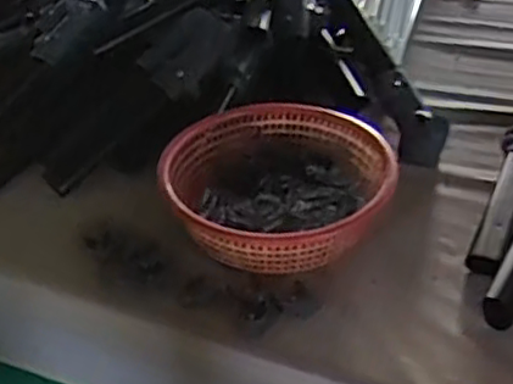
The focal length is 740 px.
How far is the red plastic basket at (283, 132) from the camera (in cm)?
99.7
